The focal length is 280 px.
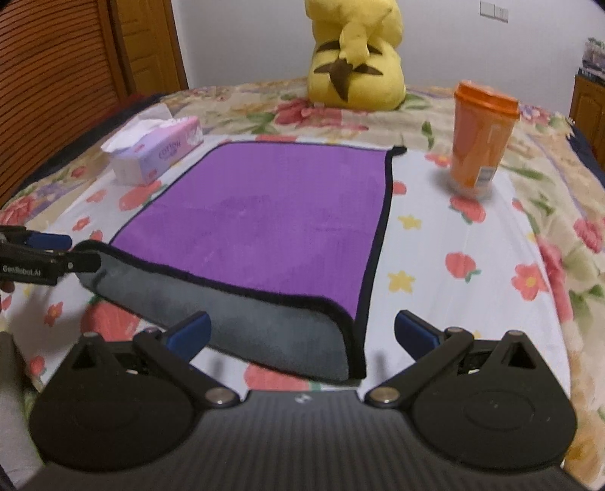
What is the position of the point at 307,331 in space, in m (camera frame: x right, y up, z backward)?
(0.002, -0.052, -0.169)

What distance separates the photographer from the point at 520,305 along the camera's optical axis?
0.613 ft

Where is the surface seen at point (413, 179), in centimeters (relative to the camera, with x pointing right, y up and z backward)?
(13.9, 8.7, -33.4)

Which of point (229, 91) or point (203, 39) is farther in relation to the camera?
point (203, 39)

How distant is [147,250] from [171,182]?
6.06 inches

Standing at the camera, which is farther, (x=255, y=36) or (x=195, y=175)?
(x=255, y=36)

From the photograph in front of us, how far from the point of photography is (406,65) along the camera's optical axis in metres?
1.235

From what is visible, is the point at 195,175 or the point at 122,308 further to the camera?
the point at 195,175

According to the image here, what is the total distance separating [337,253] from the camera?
247 millimetres

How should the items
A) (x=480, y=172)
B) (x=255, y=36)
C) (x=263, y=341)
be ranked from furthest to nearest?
(x=255, y=36) > (x=480, y=172) > (x=263, y=341)

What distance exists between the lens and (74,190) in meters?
0.432

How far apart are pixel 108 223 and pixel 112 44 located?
32.48 inches

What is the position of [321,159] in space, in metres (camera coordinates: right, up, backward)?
(0.023, 0.122, -0.373)

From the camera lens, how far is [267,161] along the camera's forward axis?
1.255 ft

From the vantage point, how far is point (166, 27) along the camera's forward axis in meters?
1.256

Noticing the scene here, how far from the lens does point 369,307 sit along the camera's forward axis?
0.207 m

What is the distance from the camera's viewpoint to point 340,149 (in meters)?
0.392

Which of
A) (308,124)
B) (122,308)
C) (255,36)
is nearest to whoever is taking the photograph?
(122,308)

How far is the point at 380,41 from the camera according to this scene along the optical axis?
49.9 centimetres

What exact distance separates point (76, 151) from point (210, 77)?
1403mm

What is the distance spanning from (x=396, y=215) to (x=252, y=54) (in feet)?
5.549

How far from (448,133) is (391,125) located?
0.123 m

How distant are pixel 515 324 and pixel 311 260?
188 mm
